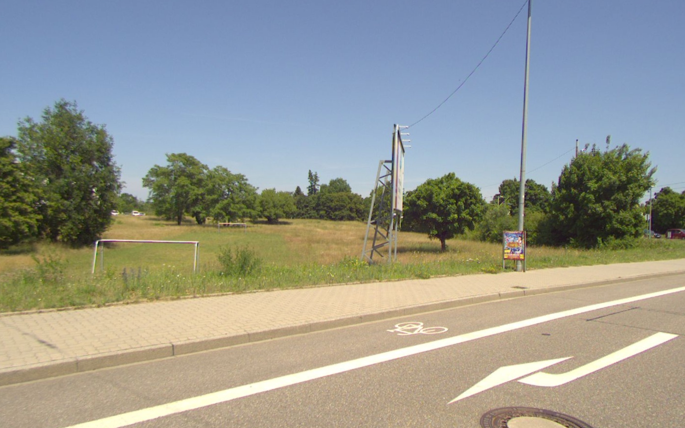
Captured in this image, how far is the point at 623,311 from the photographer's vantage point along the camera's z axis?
8.65 metres

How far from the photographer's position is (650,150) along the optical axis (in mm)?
46305

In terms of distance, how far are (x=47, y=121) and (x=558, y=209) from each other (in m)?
52.4

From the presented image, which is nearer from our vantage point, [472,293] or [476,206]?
[472,293]

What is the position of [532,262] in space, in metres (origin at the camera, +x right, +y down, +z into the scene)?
(6.62, 1.64, 16.94)

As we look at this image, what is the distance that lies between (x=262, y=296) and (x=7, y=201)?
35289mm

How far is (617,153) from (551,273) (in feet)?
135

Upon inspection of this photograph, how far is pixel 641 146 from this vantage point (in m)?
49.5

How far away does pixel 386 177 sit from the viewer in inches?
1190

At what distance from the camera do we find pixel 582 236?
50.1 m

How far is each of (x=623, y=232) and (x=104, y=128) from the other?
170 feet

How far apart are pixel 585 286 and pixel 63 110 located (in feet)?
158

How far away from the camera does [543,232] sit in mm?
55162

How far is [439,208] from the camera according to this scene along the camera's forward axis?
43.0 m

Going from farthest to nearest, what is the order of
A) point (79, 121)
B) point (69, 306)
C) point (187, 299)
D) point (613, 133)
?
point (613, 133) > point (79, 121) > point (187, 299) > point (69, 306)

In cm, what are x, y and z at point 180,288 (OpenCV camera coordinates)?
(-289, 128, 865)

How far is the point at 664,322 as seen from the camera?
780 cm

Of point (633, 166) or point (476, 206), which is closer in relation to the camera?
point (476, 206)

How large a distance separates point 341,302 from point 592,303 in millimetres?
5114

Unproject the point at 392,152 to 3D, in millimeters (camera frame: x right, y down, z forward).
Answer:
(2580, -3051, 25279)

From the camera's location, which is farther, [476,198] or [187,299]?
[476,198]

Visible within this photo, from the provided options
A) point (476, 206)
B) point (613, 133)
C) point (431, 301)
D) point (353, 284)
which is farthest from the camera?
point (613, 133)

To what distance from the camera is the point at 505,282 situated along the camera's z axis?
11.9m
